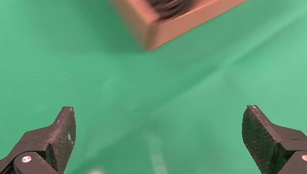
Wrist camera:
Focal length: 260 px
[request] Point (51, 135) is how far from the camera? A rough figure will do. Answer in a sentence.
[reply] It's 12 cm away.
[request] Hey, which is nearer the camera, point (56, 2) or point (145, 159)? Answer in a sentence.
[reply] Point (145, 159) is in front.
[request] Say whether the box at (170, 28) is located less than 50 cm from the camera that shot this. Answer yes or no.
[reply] Yes
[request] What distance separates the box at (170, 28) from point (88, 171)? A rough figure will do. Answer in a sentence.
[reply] It comes to 18 cm.
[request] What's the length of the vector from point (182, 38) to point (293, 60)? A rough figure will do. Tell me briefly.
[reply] Just about 15 cm.
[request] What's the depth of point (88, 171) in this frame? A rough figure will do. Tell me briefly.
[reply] About 26 cm from the camera.
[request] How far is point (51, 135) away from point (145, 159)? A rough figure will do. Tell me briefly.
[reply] ~16 cm
